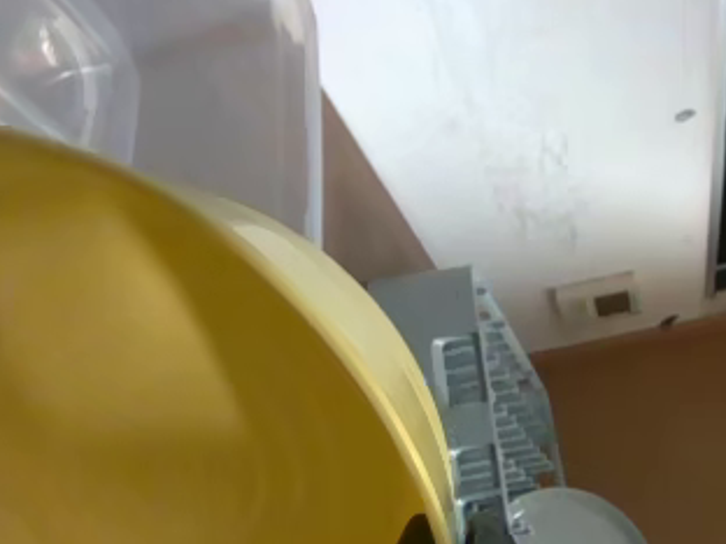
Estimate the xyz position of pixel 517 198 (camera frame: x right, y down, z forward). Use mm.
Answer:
(189, -89, 907)

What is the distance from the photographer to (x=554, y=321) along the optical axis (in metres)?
1.198

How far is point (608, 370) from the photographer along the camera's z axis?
1.216 m

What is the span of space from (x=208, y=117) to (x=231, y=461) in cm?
23.1

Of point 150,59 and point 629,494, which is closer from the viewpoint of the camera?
point 150,59

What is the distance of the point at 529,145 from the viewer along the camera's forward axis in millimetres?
817

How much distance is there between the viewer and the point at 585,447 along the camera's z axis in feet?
3.820

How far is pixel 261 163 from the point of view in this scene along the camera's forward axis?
1.022ft

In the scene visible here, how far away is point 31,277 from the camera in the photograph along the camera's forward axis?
0.432 feet

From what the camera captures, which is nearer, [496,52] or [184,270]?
[184,270]

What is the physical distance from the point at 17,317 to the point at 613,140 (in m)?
0.771

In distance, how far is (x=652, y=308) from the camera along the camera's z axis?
3.861ft

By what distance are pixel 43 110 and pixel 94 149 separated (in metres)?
0.027

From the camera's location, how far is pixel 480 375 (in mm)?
618

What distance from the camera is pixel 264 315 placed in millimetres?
121

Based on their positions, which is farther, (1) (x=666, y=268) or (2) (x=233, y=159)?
(1) (x=666, y=268)

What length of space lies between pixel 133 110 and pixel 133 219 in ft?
0.858

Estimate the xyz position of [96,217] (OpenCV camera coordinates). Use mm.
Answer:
(-41, -8, 124)

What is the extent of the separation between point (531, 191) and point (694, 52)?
0.839 feet

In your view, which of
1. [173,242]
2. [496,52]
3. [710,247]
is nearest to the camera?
[173,242]

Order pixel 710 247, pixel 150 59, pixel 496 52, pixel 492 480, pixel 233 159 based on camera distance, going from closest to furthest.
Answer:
pixel 233 159 → pixel 150 59 → pixel 492 480 → pixel 496 52 → pixel 710 247

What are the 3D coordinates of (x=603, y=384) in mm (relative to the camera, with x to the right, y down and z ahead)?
(398, 187, 1208)

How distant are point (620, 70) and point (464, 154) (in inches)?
7.47
